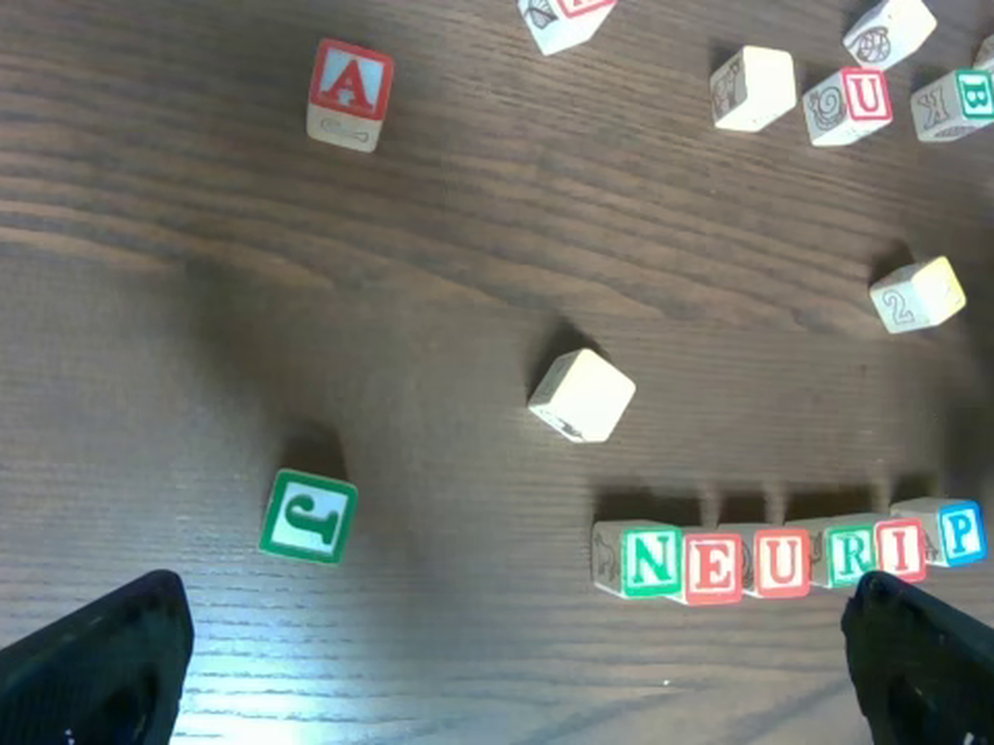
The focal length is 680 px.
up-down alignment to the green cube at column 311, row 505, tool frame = 3.2 inches down
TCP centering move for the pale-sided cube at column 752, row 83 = 4.7 inches right / 2.2 inches up
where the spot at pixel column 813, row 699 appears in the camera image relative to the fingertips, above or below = below
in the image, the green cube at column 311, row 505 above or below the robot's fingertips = above
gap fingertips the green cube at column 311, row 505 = 6.7 inches
